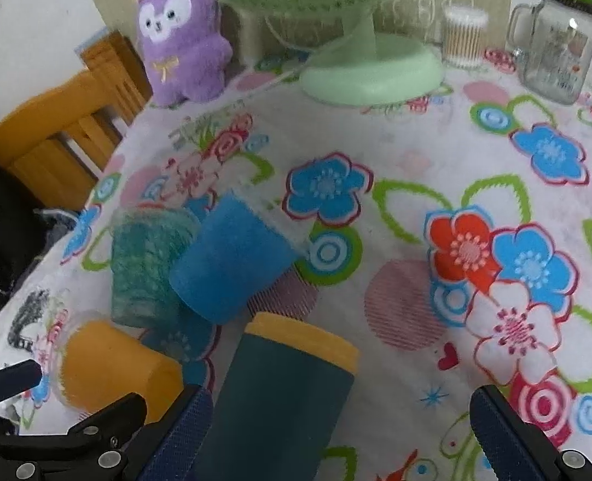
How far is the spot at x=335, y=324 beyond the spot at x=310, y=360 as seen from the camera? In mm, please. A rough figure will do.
about 62 mm
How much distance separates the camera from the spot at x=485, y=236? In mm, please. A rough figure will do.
about 219 mm
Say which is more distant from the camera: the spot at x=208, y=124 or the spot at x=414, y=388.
the spot at x=208, y=124
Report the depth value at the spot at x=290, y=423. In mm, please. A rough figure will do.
about 141 mm
